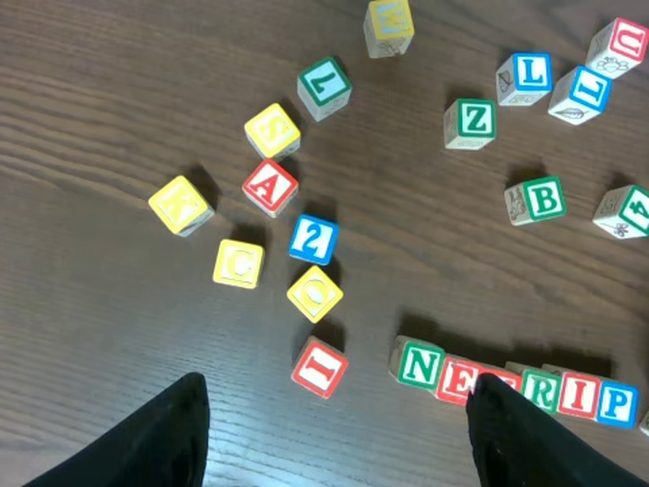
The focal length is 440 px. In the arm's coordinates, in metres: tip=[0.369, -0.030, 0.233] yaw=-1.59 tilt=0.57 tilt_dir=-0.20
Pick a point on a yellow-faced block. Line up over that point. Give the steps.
Yellow-faced block: at (315, 295)
Going straight down, the gripper lands at: (297, 320)
Gap right in the image ≈ 0.012 m
Gap up in the image ≈ 0.020 m
Image right, in the arm's axes = (cos(yaw), sin(yaw)) = (cos(-1.59), sin(-1.59)) = (-0.019, -1.000)
Image up, in the arm's axes = (-sin(yaw), cos(yaw)) = (1.000, -0.019)
Move = gap right × image right + gap up × image up = 0.012 × (-0.019, -1.000) + 0.020 × (1.000, -0.019) = (0.020, -0.012) m
Goal = tip + move = (0.369, -0.030) + (0.020, -0.012) = (0.389, -0.042) m
Distance to move = √(0.020² + (-0.012)²) = 0.023 m
Lined up to begin with (within 0.02 m)? 0.023 ≥ 0.02, so no
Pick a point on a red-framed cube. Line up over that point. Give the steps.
Red-framed cube: at (271, 187)
Going straight down, the gripper lands at: (297, 320)
Gap right in the image ≈ -0.022 m
Gap up in the image ≈ 0.095 m
Image right, in the arm's axes = (cos(yaw), sin(yaw)) = (cos(-1.59), sin(-1.59)) = (-0.019, -1.000)
Image up, in the arm's axes = (-sin(yaw), cos(yaw)) = (1.000, -0.019)
Move = gap right × image right + gap up × image up = -0.022 × (-0.019, -1.000) + 0.095 × (1.000, -0.019) = (0.095, 0.020) m
Goal = tip + move = (0.369, -0.030) + (0.095, 0.020) = (0.464, -0.010) m
Distance to move = √(0.095² + 0.020²) = 0.097 m
Lined up to begin with (within 0.02 m)? 0.097 ≥ 0.02, so no
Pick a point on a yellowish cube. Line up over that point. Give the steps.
Yellowish cube: at (184, 210)
Going straight down, the gripper lands at: (297, 320)
Gap right in the image ≈ -0.081 m
Gap up in the image ≈ 0.077 m
Image right, in the arm's axes = (cos(yaw), sin(yaw)) = (cos(-1.59), sin(-1.59)) = (-0.019, -1.000)
Image up, in the arm's axes = (-sin(yaw), cos(yaw)) = (1.000, -0.019)
Move = gap right × image right + gap up × image up = -0.081 × (-0.019, -1.000) + 0.077 × (1.000, -0.019) = (0.079, 0.080) m
Goal = tip + move = (0.369, -0.030) + (0.079, 0.080) = (0.448, 0.050) m
Distance to move = √(0.079² + 0.080²) = 0.112 m
Lined up to begin with (within 0.02 m)? 0.112 ≥ 0.02, so no
